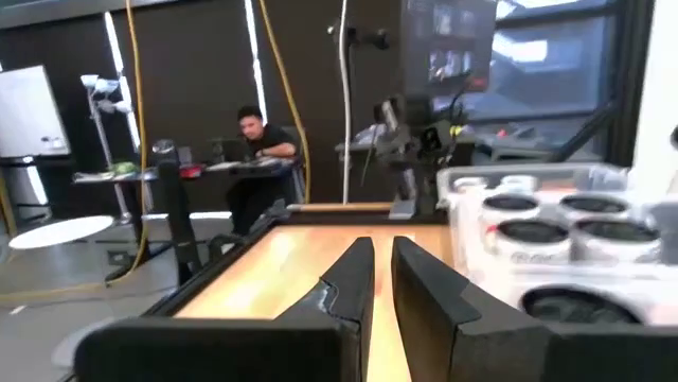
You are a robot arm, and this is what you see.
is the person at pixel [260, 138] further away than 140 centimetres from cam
yep
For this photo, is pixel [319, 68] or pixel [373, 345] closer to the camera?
pixel [373, 345]
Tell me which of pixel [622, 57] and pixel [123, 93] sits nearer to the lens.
pixel [622, 57]
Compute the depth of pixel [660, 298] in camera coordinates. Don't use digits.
twenty-one centimetres
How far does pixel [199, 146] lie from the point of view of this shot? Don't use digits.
two hundred seventy-four centimetres
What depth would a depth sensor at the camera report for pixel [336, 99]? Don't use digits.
two hundred ninety-two centimetres
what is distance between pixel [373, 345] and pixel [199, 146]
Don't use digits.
two hundred sixty-seven centimetres
